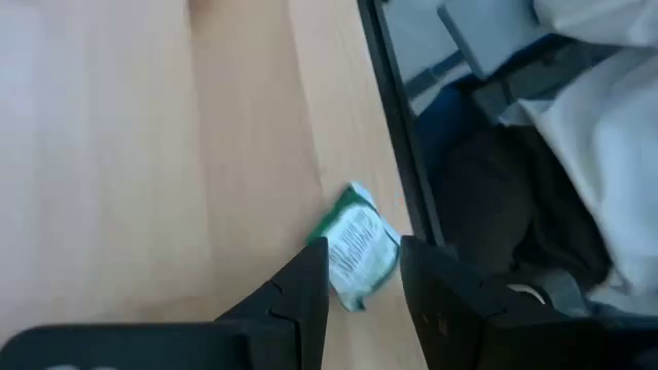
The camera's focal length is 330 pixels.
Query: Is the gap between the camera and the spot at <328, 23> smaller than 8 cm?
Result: no
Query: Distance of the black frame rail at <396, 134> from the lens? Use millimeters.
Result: roughly 133 mm
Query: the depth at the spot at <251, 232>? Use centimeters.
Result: roughly 10.0 cm
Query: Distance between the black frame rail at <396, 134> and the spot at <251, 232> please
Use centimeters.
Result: roughly 6.9 cm
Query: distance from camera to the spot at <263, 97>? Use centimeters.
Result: roughly 11.4 cm
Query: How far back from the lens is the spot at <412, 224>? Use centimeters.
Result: roughly 12.9 cm
